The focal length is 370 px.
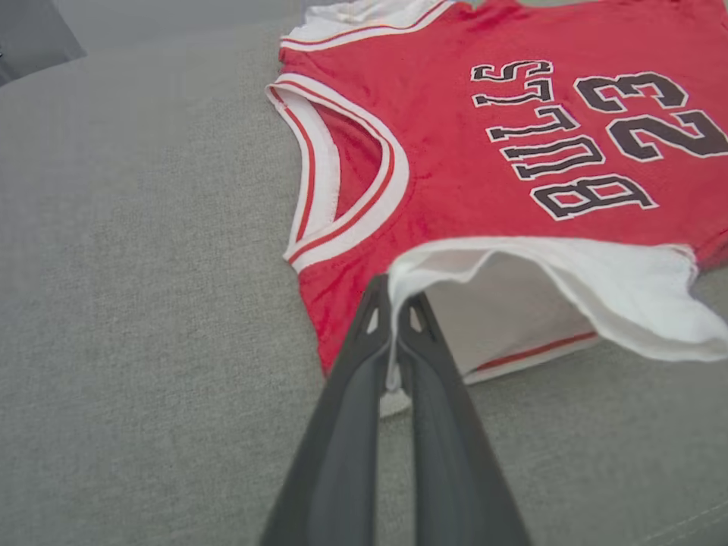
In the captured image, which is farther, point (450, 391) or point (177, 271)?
point (177, 271)

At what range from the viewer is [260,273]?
0.206 metres

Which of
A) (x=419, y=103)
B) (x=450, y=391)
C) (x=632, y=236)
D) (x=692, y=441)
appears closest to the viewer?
(x=450, y=391)

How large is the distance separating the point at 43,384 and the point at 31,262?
8.2cm

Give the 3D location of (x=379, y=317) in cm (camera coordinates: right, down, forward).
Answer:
(0.4, 1.0, 8.6)

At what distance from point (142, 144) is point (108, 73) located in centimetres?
13.2

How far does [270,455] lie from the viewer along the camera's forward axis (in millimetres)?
168

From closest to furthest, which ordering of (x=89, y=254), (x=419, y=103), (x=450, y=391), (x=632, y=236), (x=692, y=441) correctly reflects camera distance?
1. (x=450, y=391)
2. (x=692, y=441)
3. (x=632, y=236)
4. (x=89, y=254)
5. (x=419, y=103)

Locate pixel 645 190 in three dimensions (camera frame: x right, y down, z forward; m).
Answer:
(0.171, -0.050, 0.212)

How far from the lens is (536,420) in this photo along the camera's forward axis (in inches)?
6.65

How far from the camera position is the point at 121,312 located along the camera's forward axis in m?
0.202

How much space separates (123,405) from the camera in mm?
180

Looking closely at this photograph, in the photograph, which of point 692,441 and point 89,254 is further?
point 89,254

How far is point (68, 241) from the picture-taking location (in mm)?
228

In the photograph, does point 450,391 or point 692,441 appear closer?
point 450,391

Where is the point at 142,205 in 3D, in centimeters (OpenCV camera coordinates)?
(-13.9, -4.3, 23.6)

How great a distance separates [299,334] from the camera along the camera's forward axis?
19.0 cm

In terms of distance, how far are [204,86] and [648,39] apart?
15.17 inches

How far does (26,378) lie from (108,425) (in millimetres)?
55

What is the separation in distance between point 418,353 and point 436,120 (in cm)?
21.5

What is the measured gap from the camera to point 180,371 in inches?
7.28

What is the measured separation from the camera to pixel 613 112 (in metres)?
0.247

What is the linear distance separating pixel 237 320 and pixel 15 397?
0.372ft
